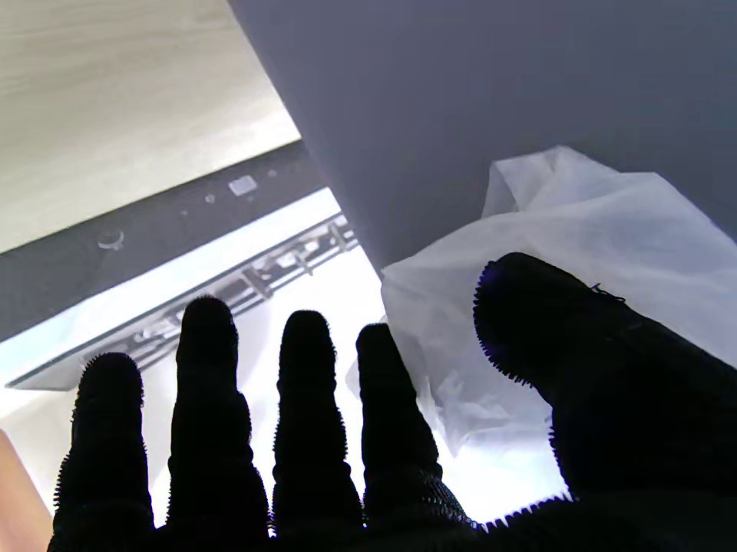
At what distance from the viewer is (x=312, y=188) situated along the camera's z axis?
472mm

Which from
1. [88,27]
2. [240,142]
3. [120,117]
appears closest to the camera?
[88,27]

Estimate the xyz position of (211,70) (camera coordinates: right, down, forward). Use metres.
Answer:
(-0.108, -0.141, 0.279)

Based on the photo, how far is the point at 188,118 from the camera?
0.314 metres

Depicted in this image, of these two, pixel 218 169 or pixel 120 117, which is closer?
pixel 120 117

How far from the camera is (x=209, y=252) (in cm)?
39.2

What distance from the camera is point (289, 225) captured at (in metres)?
0.442

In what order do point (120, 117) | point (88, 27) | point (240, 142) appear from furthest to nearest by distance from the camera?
point (240, 142)
point (120, 117)
point (88, 27)

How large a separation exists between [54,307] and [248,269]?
16.5 cm

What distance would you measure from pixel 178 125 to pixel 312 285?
0.621 ft

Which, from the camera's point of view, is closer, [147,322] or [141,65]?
[141,65]

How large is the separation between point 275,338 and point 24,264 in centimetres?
22.1

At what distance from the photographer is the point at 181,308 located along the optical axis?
360 millimetres

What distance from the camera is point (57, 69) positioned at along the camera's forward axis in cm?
20.6

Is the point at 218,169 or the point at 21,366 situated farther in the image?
the point at 218,169

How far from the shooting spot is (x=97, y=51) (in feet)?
0.694

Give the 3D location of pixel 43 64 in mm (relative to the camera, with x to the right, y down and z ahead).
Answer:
(-166, -109, 198)

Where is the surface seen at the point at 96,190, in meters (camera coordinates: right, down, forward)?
(-0.224, -0.070, 0.325)

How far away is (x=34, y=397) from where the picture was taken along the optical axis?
0.291 meters

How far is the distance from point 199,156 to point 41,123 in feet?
0.494

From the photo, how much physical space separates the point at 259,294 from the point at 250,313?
0.82 inches

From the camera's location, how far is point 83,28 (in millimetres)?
195

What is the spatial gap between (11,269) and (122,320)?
10.0 centimetres
